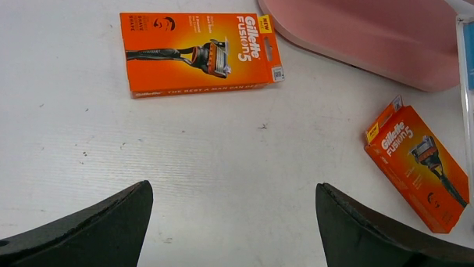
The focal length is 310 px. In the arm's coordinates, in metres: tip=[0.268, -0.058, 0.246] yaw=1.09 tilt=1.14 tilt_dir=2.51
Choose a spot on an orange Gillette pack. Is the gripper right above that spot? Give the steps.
Orange Gillette pack: pixel (404, 146)
Spot straight below the gripper: (183, 208)
Offset right in the picture ≈ 0.310 m
Offset up in the picture ≈ 0.095 m
Picture right, in the arm's axes = (cos(yaw), sin(yaw)) = (cos(1.09), sin(1.09)) = (0.462, 0.887)
Picture up, in the arm's axes = (-sin(yaw), cos(yaw)) = (-0.887, 0.462)
Move = offset right × picture right + offset up × picture up = 0.310 × (0.462, 0.887) + 0.095 × (-0.887, 0.462) = (0.059, 0.319) m
Goal = tip + move = (0.268, -0.058) + (0.059, 0.319) = (0.327, 0.261) m
Distance to move = √(0.059² + 0.319²) = 0.324 m
Lined up (within 0.02 m)? 0.324 ≥ 0.02, so no
